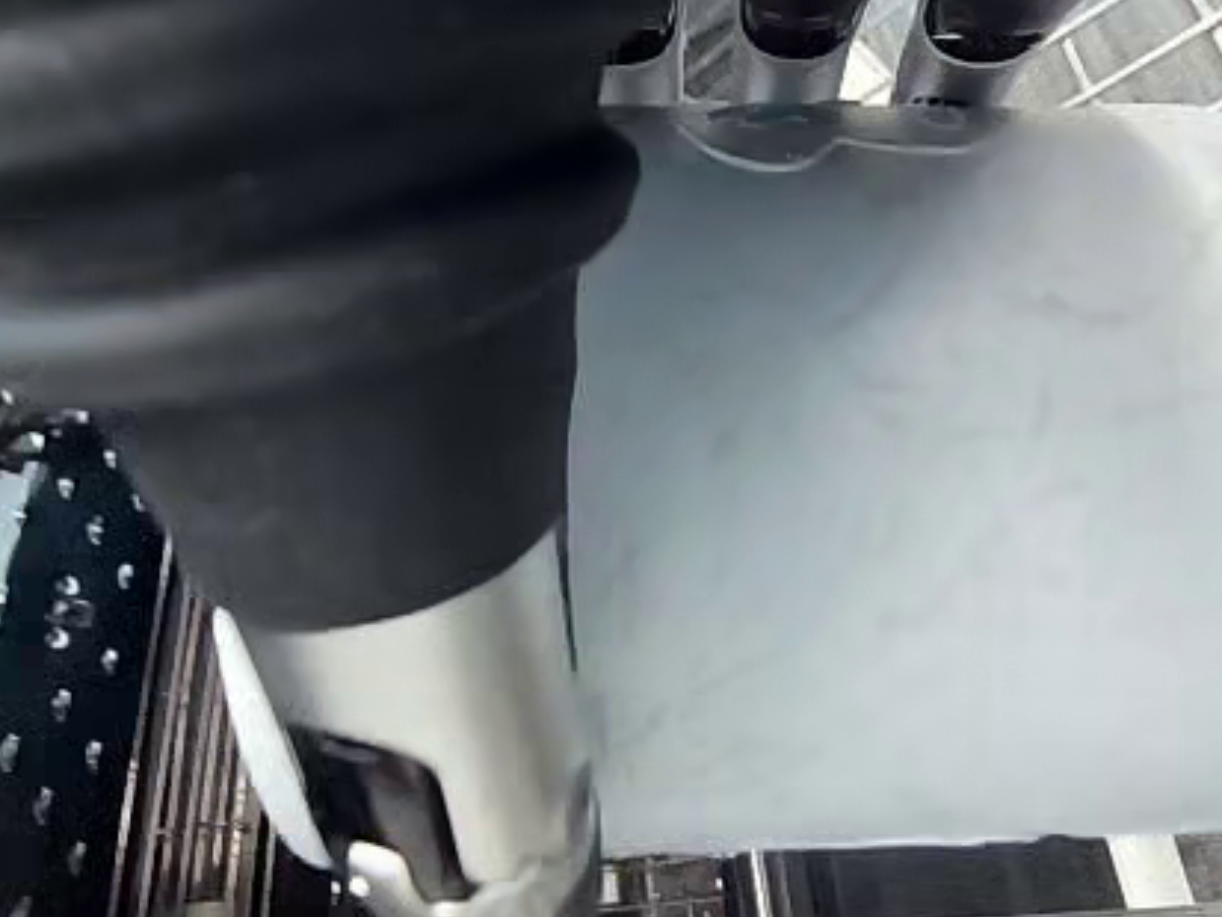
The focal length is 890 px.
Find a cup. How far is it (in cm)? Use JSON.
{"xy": [1057, 477], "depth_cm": 8.5}
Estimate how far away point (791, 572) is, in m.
0.084
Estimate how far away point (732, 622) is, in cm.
8.4
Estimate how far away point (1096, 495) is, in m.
0.085
